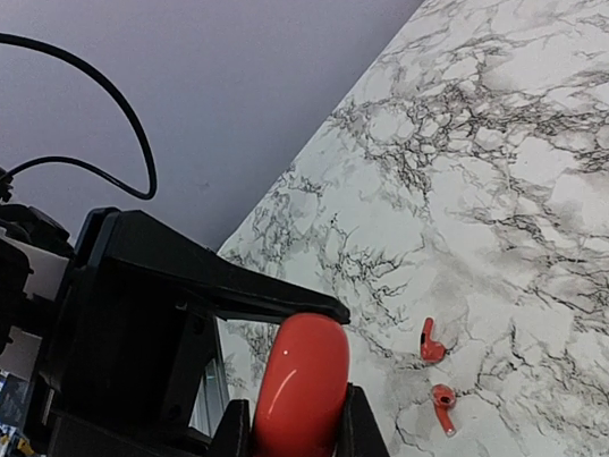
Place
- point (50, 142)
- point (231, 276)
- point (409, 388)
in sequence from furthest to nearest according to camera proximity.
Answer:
point (50, 142) → point (409, 388) → point (231, 276)

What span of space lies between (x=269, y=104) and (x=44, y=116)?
42.3cm

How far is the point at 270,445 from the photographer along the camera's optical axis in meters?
0.075

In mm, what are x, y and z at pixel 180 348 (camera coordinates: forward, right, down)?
(153, -51, 51)

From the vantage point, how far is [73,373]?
0.359 ft

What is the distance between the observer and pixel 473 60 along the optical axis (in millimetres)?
406

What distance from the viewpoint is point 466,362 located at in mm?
225

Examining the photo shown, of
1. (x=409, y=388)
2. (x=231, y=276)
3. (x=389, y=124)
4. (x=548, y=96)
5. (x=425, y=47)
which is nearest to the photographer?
(x=231, y=276)

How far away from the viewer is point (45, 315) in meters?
0.126

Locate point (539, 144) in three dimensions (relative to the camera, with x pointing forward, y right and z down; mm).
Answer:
(270, 189, -65)

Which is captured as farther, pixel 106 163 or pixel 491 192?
pixel 106 163

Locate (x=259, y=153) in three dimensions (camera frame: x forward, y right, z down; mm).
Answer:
(722, -85, -141)

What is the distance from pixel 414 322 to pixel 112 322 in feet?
0.716

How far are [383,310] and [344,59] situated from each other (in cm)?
55.6

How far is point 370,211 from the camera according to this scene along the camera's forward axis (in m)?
0.409

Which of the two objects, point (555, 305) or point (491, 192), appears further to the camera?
point (491, 192)

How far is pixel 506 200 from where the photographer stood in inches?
10.69

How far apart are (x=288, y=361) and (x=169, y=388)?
0.285 ft

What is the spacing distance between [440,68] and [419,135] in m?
0.121

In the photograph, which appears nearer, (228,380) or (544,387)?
(544,387)

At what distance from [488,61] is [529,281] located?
0.914 ft

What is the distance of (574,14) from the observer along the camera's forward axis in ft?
0.974

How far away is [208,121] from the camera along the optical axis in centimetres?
67.6
